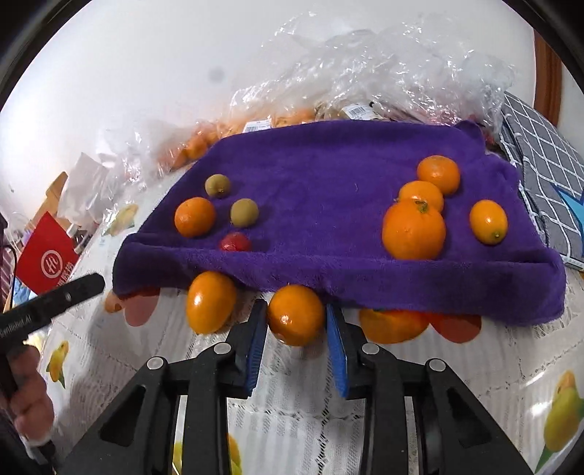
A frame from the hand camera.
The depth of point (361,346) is 80 mm.
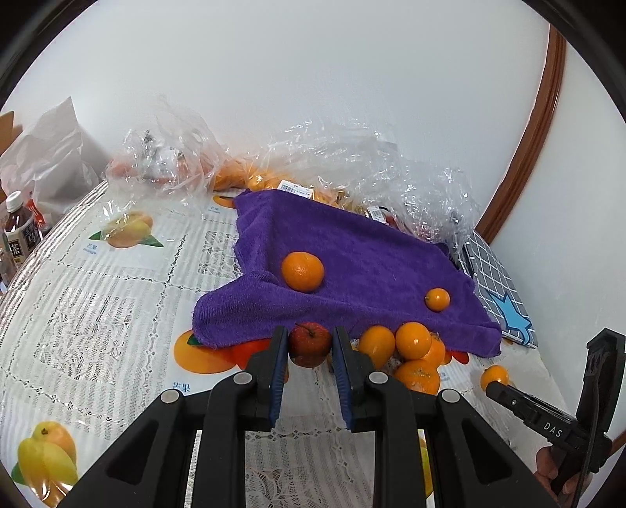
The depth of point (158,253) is 201 mm.
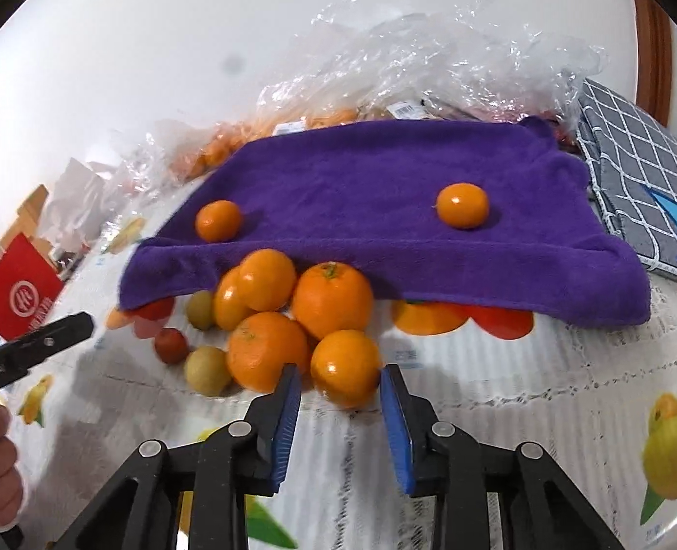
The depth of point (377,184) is 258 mm.
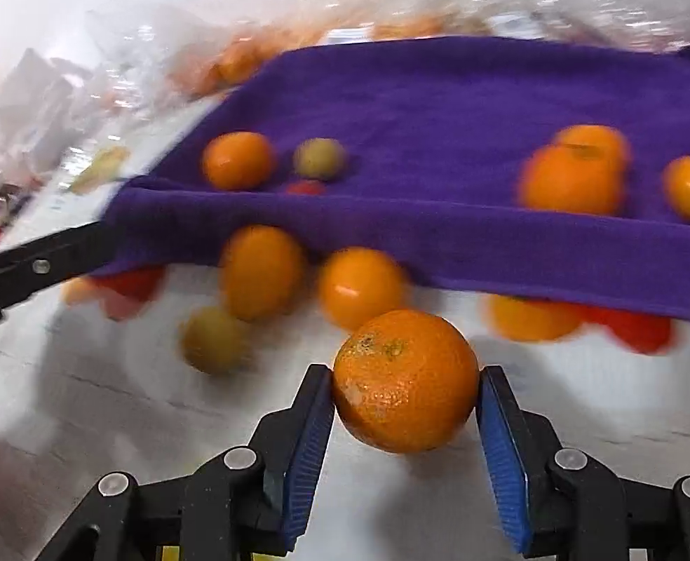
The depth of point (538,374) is 140 mm.
